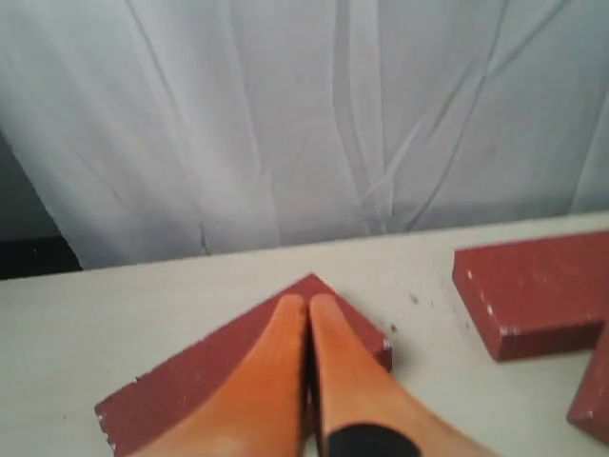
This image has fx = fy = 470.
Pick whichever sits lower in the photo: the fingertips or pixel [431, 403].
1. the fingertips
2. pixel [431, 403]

2

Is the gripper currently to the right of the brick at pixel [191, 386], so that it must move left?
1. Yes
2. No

1

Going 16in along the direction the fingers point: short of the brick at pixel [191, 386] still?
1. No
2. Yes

1

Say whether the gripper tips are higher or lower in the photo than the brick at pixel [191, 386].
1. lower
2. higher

2

